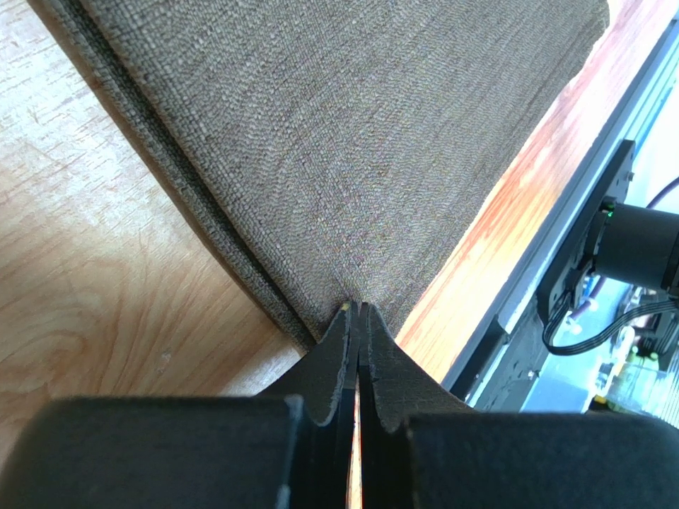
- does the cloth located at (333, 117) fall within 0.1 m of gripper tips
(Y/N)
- Y
